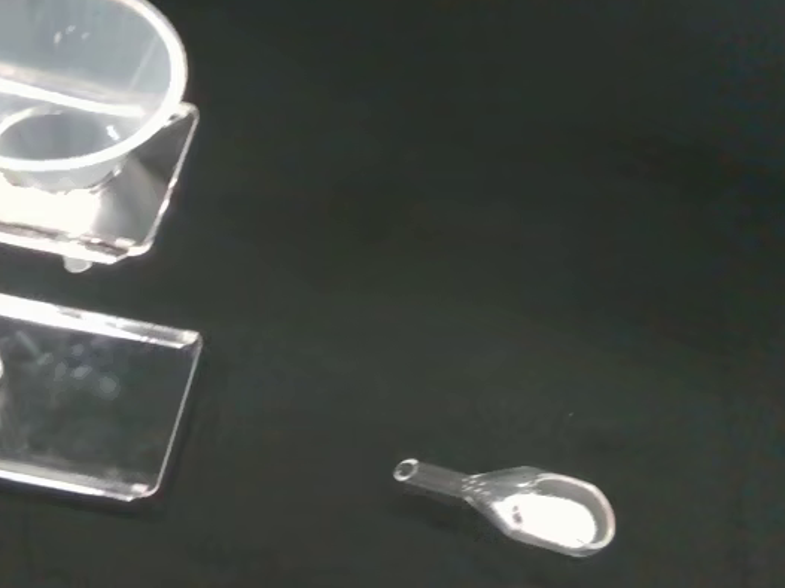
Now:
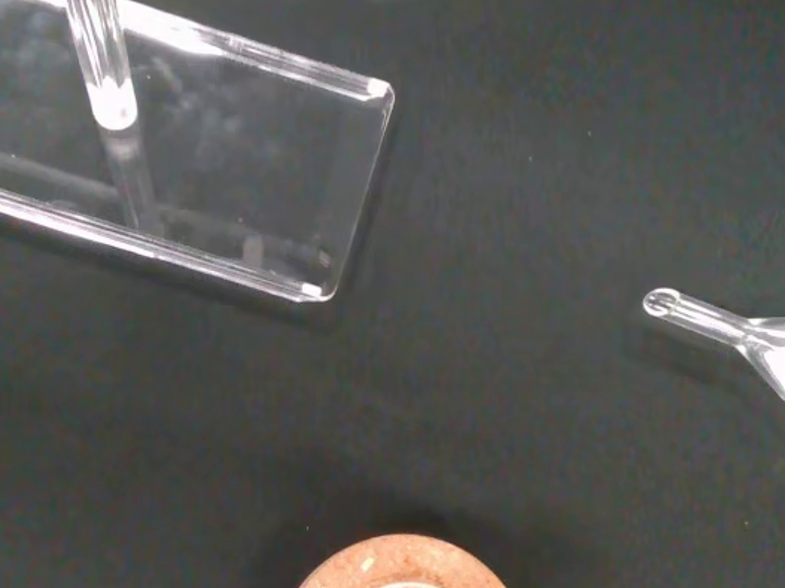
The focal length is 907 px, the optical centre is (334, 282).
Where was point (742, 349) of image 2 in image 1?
[470, 500]
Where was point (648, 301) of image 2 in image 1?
[397, 470]
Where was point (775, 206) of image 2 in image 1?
[492, 393]
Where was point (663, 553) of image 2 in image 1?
out of view
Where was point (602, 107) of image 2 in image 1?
[359, 335]
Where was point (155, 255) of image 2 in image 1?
[14, 476]
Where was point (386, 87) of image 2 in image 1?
[196, 335]
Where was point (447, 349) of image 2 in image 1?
[249, 523]
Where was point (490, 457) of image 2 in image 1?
out of view
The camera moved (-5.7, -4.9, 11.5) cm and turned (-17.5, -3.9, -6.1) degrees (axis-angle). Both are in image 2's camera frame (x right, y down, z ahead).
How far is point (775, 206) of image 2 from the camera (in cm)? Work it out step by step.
In image 1: (492, 393)
Lens distortion: small
Without the rotation = (492, 393) rotated by (17.5, 3.9, 6.1) degrees = (560, 134)
Parallax in x = 560 − 775 = -215 px
Pixels from centre = 560 − 334 = 226 px
Depth = (focal length × move right − pixels from centre × move ahead) / parallax = (907 × (-5.7) − 226 × 11.5) / (-215) = (-5169.9 − 2599) / (-215) = -7768.9 / (-215) = 36.1 cm
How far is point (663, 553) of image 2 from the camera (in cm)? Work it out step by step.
In image 1: out of view, so can't triangulate
Depth ≈ 31.9 cm
